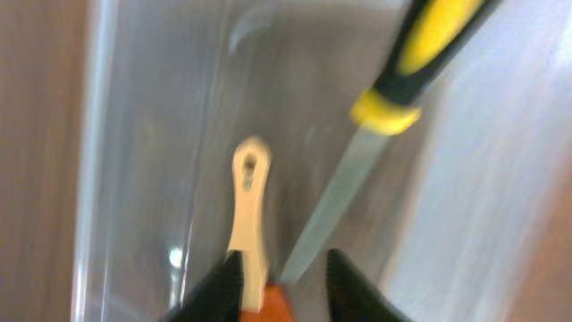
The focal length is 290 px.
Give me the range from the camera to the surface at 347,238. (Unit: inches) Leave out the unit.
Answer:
8.7
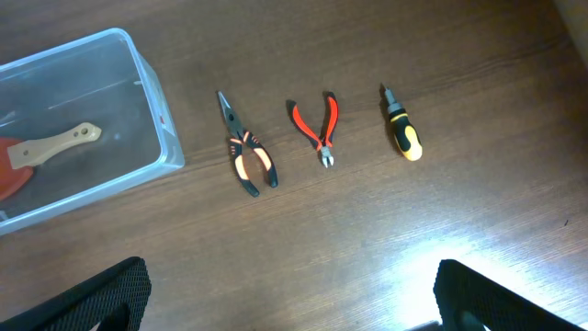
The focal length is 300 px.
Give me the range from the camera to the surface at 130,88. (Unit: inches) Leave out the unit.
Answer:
18.2
